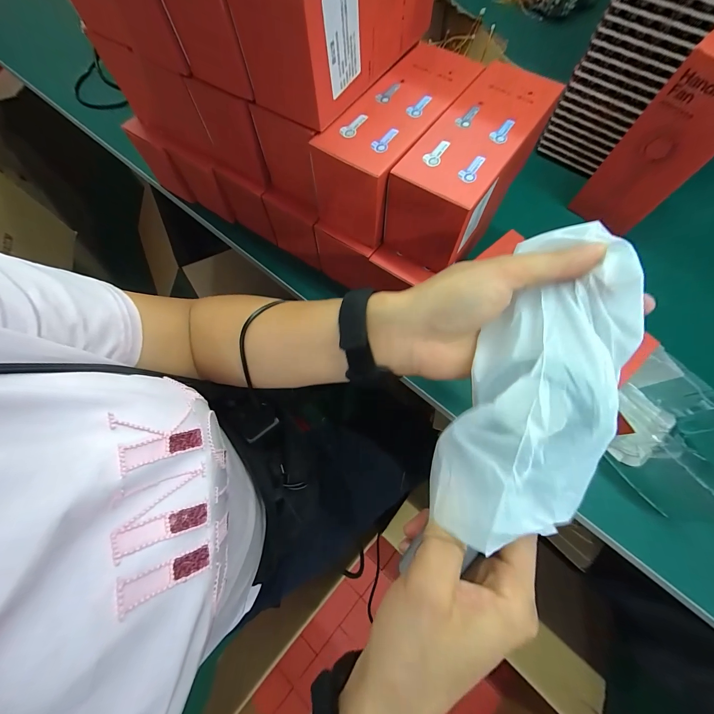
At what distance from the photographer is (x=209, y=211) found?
0.45 m

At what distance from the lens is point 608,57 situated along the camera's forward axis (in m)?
0.37

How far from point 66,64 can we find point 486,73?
3.612 feet

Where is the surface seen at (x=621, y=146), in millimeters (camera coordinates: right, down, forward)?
(310, -246, 358)

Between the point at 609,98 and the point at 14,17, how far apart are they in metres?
1.26

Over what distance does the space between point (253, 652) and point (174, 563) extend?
1.728 feet

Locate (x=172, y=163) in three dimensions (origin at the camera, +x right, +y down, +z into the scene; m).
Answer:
(-0.242, -0.254, 0.402)

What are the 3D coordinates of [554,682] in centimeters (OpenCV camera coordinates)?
(32.2, 53.0, 49.8)

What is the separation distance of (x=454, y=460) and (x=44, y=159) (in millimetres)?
1947

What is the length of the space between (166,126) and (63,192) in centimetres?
151.9

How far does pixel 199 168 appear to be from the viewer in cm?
38.1

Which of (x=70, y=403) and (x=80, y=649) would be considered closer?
(x=80, y=649)

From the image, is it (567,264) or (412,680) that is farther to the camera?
(567,264)

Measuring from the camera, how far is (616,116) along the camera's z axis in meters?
0.39

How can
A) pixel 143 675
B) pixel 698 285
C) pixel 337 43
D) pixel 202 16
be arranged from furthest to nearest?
pixel 698 285 → pixel 202 16 → pixel 337 43 → pixel 143 675

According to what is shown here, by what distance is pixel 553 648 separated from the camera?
1.724 ft

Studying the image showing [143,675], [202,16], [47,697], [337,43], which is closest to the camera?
[47,697]

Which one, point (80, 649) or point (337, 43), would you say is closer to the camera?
point (80, 649)

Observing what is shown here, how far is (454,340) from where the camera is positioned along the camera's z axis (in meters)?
0.19

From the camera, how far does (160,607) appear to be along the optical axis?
16.9 cm

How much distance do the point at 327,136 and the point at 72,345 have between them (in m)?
0.25

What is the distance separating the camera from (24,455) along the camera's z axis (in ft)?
0.49

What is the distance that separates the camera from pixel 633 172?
35.9cm
